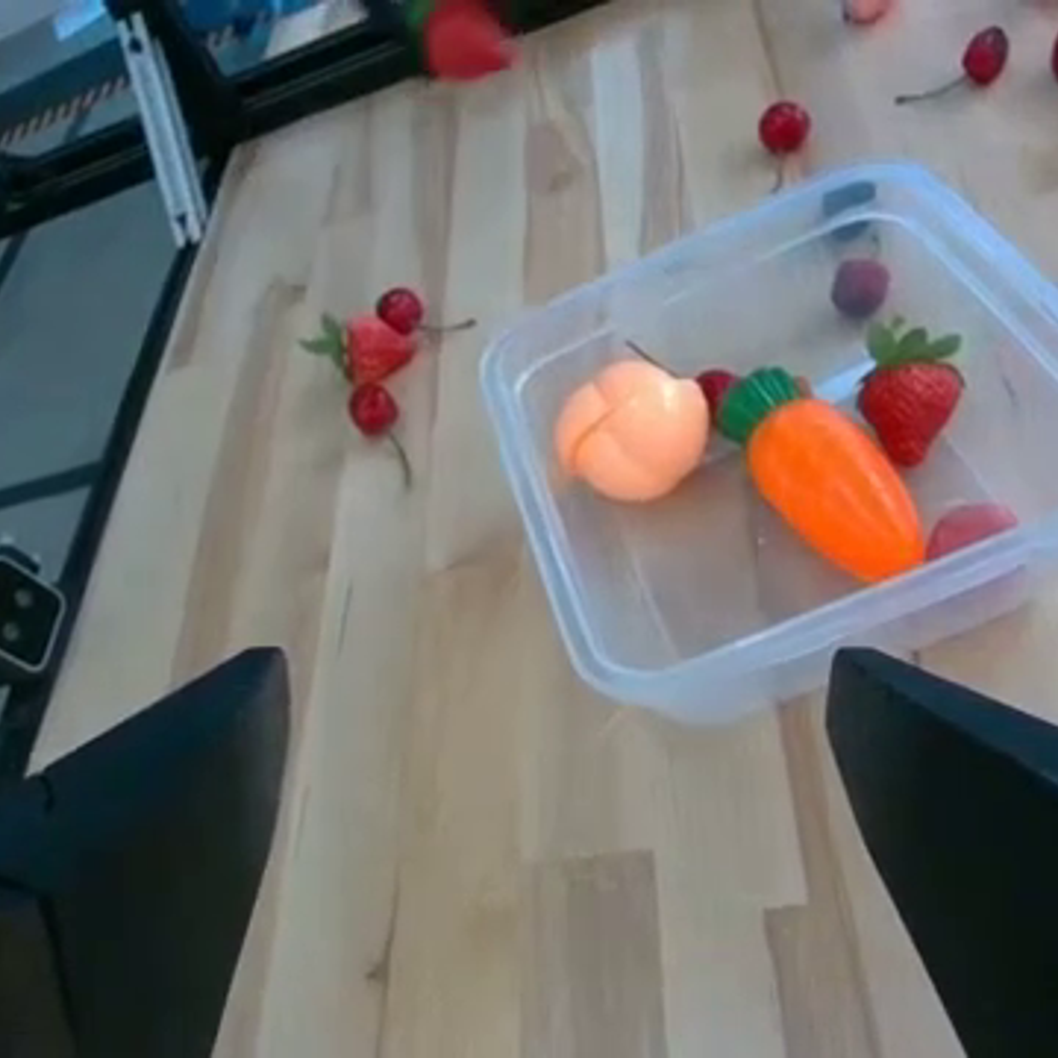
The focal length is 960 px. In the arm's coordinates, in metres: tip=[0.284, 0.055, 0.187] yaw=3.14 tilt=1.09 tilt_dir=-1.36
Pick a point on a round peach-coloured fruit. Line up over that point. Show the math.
Round peach-coloured fruit: pixel (633, 433)
Where the gripper would land: (825, 1037)
Offset right in the picture: about -0.020 m
Offset up in the picture: about 0.184 m
Picture right, in the arm's axes = (cos(yaw), sin(yaw)) = (cos(3.14), sin(3.14)) = (-1.000, 0.002)
Picture up, in the arm's axes = (-sin(yaw), cos(yaw)) = (-0.002, -1.000)
Move = offset right * picture right + offset up * picture up = -0.020 * (-1.000, 0.002) + 0.184 * (-0.002, -1.000) = (0.020, -0.184) m
Target = tip + move = (0.284, 0.055) + (0.020, -0.184) = (0.304, -0.129) m
Length of the move = sqrt(0.020^2 + (-0.184)^2) = 0.185 m
Lined up before moving (within 0.02 m)? 0.185 >= 0.02, so no
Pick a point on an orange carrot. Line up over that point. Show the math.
Orange carrot: pixel (836, 489)
Where the gripper would land: (825, 1037)
Offset right in the picture: about 0.039 m
Offset up in the picture: about 0.145 m
Picture right, in the arm's axes = (cos(yaw), sin(yaw)) = (cos(3.14), sin(3.14)) = (-1.000, 0.002)
Picture up, in the arm's axes = (-sin(yaw), cos(yaw)) = (-0.002, -1.000)
Move = offset right * picture right + offset up * picture up = 0.039 * (-1.000, 0.002) + 0.145 * (-0.002, -1.000) = (-0.039, -0.145) m
Target = tip + move = (0.284, 0.055) + (-0.039, -0.145) = (0.245, -0.090) m
Length of the move = sqrt((-0.039)^2 + (-0.145)^2) = 0.150 m
Lined up before moving (within 0.02 m)? 0.150 >= 0.02, so no
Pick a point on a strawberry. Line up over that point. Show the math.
Strawberry: pixel (909, 395)
Where the gripper would land: (825, 1037)
Offset right in the picture: about 0.070 m
Offset up in the picture: about 0.180 m
Picture right, in the arm's axes = (cos(yaw), sin(yaw)) = (cos(3.14), sin(3.14)) = (-1.000, 0.002)
Picture up, in the arm's axes = (-sin(yaw), cos(yaw)) = (-0.002, -1.000)
Move = offset right * picture right + offset up * picture up = 0.070 * (-1.000, 0.002) + 0.180 * (-0.002, -1.000) = (-0.070, -0.180) m
Target = tip + move = (0.284, 0.055) + (-0.070, -0.180) = (0.214, -0.125) m
Length of the move = sqrt((-0.070)^2 + (-0.180)^2) = 0.193 m
Lined up before moving (within 0.02 m)? 0.193 >= 0.02, so no
